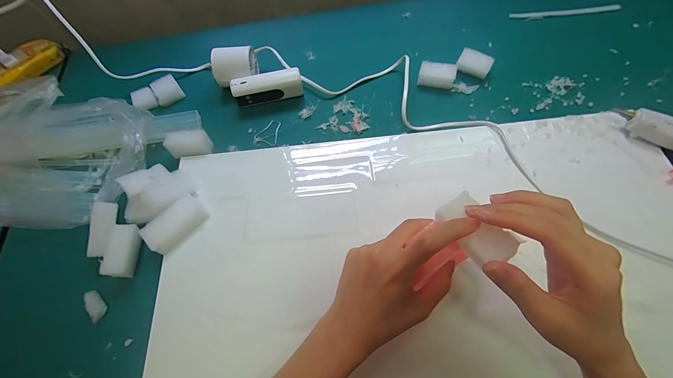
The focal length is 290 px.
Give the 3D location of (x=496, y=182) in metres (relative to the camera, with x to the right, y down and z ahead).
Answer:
(0.189, -0.007, 0.340)

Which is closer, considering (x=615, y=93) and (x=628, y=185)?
(x=628, y=185)

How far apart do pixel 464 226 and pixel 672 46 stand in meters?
0.544

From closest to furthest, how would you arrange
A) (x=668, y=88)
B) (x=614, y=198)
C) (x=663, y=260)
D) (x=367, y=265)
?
(x=367, y=265)
(x=663, y=260)
(x=614, y=198)
(x=668, y=88)

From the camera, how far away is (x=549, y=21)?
18.16 inches

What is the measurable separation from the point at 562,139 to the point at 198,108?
492 millimetres

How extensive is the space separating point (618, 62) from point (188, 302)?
65.5cm

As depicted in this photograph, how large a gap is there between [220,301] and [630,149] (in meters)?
0.507

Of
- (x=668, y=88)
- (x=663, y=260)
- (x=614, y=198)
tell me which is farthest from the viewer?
(x=668, y=88)

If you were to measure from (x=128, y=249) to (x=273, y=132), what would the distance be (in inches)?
8.54

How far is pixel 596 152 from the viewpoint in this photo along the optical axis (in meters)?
0.349

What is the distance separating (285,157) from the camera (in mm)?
368

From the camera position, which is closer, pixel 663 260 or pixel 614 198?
pixel 663 260

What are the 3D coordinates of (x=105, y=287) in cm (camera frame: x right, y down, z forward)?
(-25.3, 10.8, 31.5)

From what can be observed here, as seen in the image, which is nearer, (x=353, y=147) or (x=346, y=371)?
(x=346, y=371)

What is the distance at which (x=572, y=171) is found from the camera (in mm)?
342

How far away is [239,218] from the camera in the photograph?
33.7cm

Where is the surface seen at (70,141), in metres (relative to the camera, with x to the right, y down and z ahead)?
(-0.353, -0.063, 0.381)

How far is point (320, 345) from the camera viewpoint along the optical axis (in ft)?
0.732

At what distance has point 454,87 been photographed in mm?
415

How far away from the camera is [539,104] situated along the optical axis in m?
0.395

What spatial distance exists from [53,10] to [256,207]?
0.386 metres

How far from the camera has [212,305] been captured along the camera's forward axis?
0.295 m
